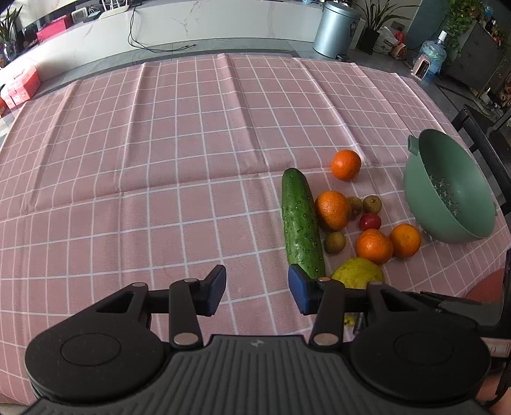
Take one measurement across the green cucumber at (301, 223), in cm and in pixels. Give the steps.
True span ≈ 3.7 cm
Edge pixels: (283, 226), (317, 221)
Apparent span = sqrt((317 - 283)^2 + (226 - 221)^2) = 34 px
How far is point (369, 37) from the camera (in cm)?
140.7
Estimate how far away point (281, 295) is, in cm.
23.8
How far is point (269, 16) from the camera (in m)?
1.18
